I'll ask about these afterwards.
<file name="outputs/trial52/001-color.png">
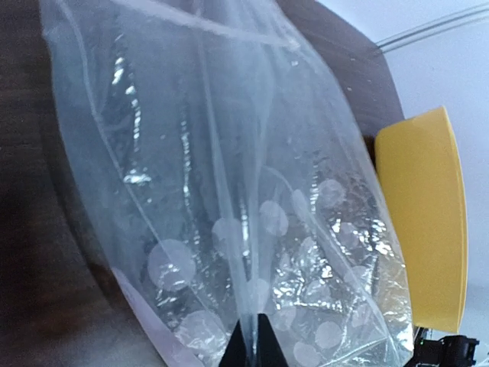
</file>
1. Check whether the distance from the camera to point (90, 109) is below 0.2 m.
yes
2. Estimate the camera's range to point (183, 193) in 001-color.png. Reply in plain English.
I'd say 0.132 m.
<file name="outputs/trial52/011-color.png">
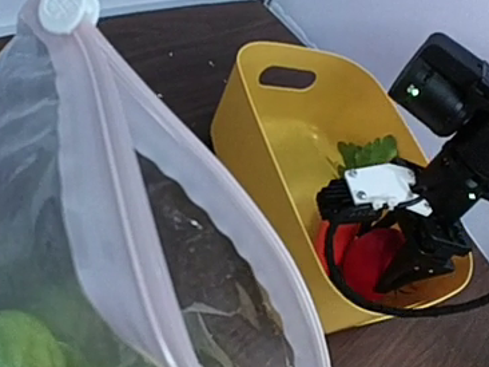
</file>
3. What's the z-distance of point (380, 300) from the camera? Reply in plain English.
I'd say 0.425 m.
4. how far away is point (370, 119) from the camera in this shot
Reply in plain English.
Depth: 0.545 m.
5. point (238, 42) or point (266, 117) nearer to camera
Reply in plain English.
The nearer one is point (266, 117).
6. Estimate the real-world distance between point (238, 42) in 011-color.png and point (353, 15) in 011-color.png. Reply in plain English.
0.212 m
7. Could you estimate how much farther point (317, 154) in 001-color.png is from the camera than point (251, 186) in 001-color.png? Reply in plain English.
Approximately 0.055 m.
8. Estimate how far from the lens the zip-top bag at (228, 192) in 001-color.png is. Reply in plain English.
It's 0.152 m away.
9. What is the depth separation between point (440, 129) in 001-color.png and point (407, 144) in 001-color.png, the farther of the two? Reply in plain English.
by 0.038 m
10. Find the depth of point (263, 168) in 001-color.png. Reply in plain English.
About 0.177 m from the camera.
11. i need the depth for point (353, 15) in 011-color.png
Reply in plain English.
The depth is 0.714 m.
